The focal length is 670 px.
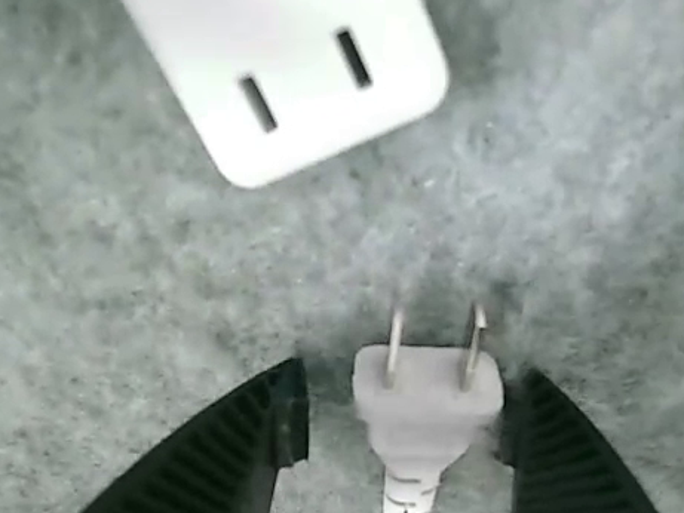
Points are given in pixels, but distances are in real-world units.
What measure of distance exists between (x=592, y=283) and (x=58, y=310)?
9.0 centimetres

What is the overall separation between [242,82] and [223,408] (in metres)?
0.053

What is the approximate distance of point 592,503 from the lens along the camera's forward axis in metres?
0.087

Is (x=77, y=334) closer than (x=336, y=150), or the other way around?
(x=336, y=150)

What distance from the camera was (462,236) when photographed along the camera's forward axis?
0.104m

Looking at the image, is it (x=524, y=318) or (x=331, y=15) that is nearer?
(x=331, y=15)

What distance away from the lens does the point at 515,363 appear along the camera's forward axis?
11.4 centimetres

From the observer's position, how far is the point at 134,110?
3.90 inches

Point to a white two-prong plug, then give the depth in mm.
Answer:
(428, 398), 104 mm

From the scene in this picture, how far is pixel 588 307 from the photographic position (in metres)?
0.107

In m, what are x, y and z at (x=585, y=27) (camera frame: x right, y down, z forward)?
(0.032, -0.030, 0.087)

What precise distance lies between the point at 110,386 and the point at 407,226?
0.064 m

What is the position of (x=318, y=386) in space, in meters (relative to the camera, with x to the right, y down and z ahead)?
(-0.004, 0.023, 0.120)

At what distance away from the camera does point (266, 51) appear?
74 mm

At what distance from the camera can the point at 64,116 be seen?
101mm

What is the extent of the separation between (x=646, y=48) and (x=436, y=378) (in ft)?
0.185

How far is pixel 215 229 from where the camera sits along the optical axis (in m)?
0.107

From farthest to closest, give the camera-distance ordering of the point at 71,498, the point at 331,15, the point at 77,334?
the point at 71,498, the point at 77,334, the point at 331,15

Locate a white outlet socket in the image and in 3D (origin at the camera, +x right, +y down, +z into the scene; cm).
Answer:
(278,40), at (-0.7, -2.3, 7.3)
